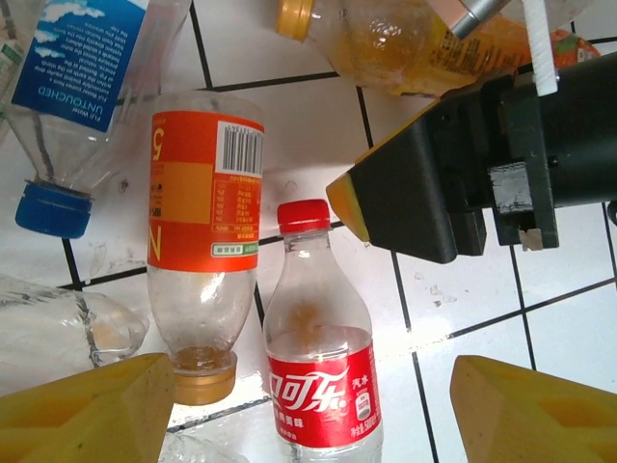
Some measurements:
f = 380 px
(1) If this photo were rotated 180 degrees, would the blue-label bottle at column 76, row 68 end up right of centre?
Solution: Yes.
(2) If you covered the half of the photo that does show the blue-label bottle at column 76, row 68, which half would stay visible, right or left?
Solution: Right.
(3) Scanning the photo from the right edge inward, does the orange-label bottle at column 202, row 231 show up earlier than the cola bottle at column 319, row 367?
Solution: No.
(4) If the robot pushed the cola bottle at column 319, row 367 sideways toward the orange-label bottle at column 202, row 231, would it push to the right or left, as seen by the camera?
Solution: Left.
